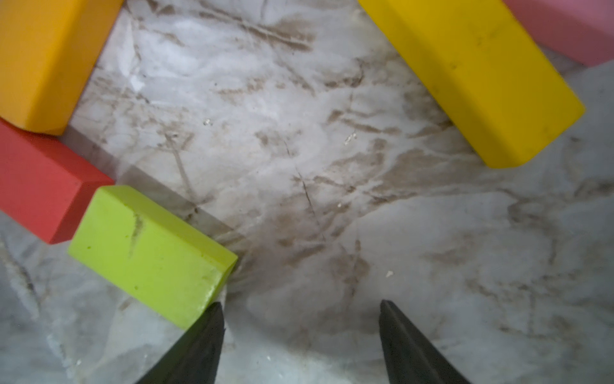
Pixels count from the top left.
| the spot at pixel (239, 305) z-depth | 10.0 centimeters |
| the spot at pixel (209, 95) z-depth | 9.6 centimeters |
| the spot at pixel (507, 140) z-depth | 7.8 centimeters |
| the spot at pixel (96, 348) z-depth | 10.4 centimeters |
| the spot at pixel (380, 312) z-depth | 9.5 centimeters |
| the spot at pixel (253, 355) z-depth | 10.1 centimeters |
